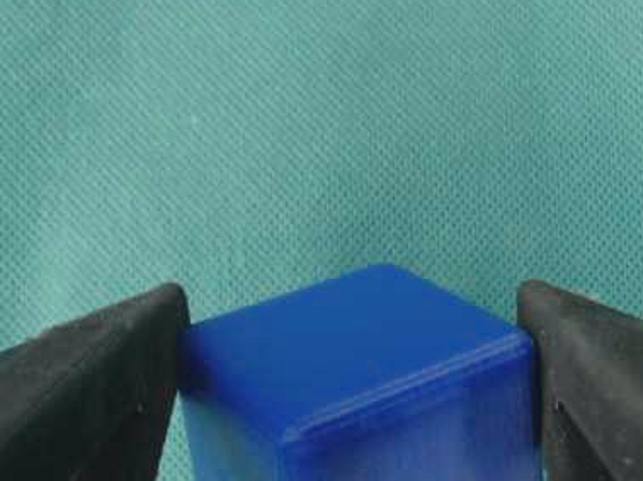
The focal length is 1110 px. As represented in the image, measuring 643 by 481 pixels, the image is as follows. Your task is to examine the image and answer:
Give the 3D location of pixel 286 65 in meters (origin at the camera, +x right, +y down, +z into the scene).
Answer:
(-0.007, -0.033, 0.213)

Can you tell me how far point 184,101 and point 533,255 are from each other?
2.81 inches

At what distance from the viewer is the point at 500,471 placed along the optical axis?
138mm

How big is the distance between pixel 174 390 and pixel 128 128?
0.238 ft

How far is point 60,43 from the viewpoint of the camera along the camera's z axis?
0.209 metres

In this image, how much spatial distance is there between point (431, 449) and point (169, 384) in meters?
0.036

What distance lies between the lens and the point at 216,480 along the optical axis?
5.76 inches

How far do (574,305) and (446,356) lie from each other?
0.017 m

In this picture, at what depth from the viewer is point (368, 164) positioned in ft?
0.693

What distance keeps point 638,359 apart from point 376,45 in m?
0.115

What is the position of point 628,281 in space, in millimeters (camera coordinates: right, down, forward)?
(58, 8, 206)

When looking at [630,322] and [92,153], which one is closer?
[630,322]

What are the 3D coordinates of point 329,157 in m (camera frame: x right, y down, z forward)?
(0.001, -0.016, 0.211)

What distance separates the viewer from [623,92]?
211mm

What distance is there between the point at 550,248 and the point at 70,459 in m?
0.121

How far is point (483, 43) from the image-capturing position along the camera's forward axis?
0.213 metres

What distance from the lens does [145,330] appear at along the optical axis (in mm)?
133

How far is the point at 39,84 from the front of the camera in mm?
207

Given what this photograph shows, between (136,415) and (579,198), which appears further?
(579,198)

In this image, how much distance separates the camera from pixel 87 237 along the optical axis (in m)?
0.202
